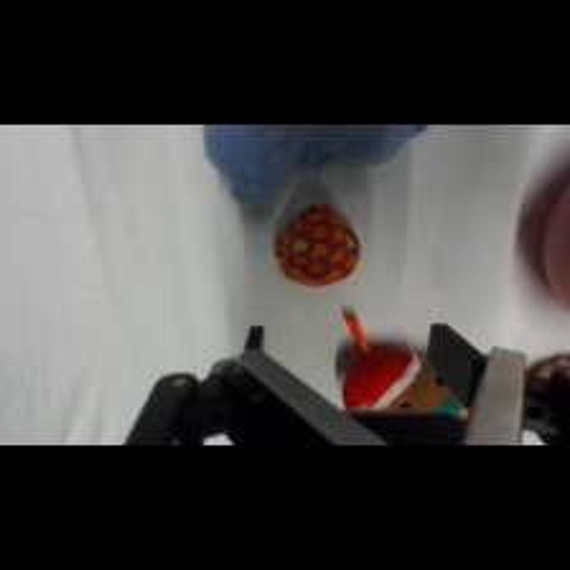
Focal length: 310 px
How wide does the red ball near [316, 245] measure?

Approximately 2.4 inches

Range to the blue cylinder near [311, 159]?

Approximately 8.7 inches

